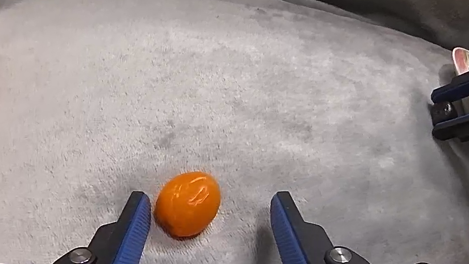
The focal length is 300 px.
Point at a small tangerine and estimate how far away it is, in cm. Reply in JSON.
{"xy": [188, 203], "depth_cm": 11.1}
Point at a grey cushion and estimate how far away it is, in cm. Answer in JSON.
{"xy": [216, 72], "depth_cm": 17.8}
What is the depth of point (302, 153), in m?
0.15
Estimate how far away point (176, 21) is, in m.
0.20
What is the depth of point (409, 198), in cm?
14.6
